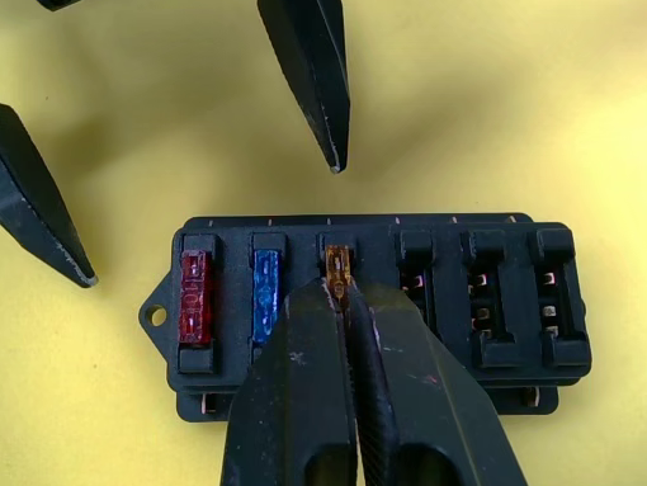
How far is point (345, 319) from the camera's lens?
87 millimetres

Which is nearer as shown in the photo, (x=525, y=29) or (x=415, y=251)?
(x=415, y=251)

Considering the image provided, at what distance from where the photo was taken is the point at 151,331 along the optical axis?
0.403 feet

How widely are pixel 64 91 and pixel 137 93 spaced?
0.022 m

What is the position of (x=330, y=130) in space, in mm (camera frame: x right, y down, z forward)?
(2, -30, 133)

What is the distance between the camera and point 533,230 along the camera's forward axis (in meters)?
0.124

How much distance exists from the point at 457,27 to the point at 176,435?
0.152 meters

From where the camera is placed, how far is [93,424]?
0.400 feet

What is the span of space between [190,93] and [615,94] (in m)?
0.137

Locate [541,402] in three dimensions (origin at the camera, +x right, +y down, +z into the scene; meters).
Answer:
(0.056, 0.041, 0.129)

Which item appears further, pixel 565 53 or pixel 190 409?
pixel 565 53

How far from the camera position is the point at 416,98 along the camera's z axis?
0.519ft

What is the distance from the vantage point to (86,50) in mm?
149

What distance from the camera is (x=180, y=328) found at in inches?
4.39

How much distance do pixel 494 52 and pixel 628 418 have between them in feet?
0.382

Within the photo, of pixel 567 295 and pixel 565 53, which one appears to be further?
pixel 565 53

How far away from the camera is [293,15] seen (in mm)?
126

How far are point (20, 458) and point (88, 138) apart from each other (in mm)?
89

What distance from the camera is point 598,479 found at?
130 mm

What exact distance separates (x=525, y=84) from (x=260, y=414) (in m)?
0.146

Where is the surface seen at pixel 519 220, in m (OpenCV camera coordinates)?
(0.052, -0.006, 0.135)
